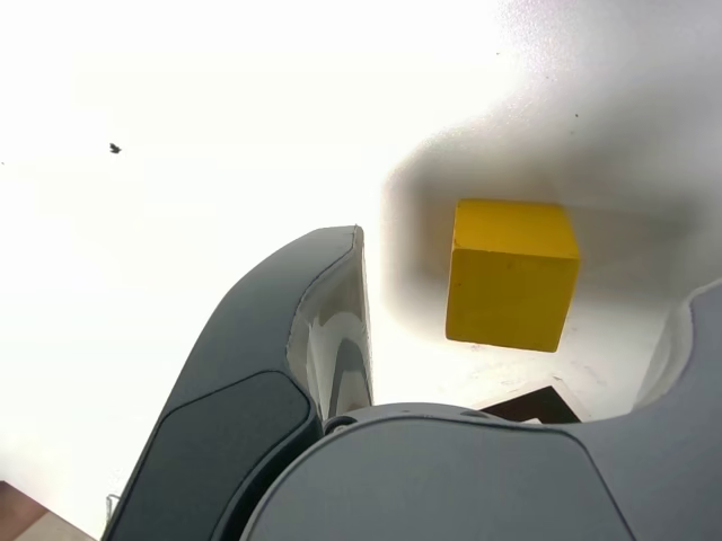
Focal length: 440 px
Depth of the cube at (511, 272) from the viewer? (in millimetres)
144 mm
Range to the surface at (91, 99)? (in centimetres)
19.1 cm
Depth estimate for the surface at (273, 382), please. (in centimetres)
7.3 cm
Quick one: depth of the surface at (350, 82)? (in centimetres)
16.2 cm
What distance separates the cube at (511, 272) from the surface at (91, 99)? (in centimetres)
18.9 cm
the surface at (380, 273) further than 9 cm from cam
yep
